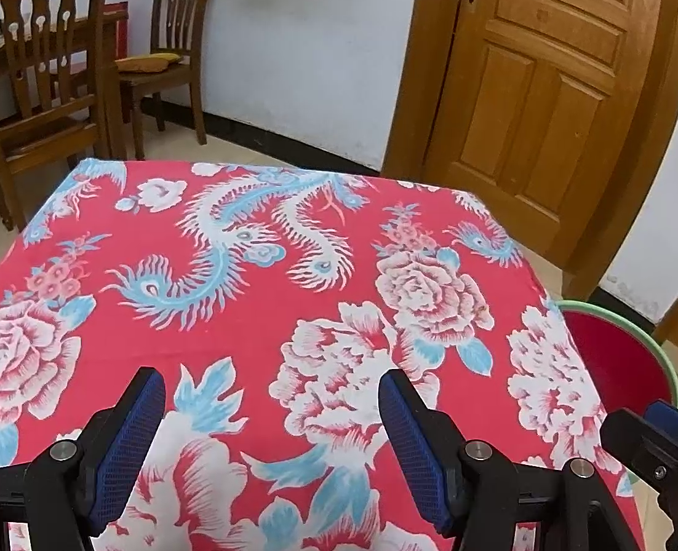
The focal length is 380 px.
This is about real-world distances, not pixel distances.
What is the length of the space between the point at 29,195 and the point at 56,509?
5.871 ft

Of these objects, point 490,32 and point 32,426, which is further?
point 490,32

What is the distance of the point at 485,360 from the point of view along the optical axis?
0.294 m

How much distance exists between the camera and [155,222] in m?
0.348

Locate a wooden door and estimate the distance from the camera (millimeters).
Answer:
[547,57], 1116 millimeters

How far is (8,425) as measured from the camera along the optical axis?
164 mm

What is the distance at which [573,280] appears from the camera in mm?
1291

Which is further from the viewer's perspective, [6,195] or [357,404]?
[6,195]

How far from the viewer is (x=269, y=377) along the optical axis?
0.247 m

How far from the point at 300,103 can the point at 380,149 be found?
407mm

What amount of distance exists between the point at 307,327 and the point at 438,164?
150.1 centimetres

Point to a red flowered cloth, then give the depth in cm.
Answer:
(234, 302), 29.1 cm

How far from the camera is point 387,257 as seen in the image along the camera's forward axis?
37.1cm

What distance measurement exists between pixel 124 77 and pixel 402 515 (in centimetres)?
168.7

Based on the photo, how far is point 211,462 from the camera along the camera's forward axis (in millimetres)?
193

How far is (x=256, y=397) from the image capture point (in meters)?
0.233

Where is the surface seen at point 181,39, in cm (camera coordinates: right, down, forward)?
(-70.2, -113.8, 143.9)

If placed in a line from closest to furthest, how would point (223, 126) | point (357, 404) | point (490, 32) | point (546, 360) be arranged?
point (357, 404) → point (546, 360) → point (490, 32) → point (223, 126)

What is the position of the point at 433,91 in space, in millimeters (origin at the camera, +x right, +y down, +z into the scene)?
(397, -718, 1352)
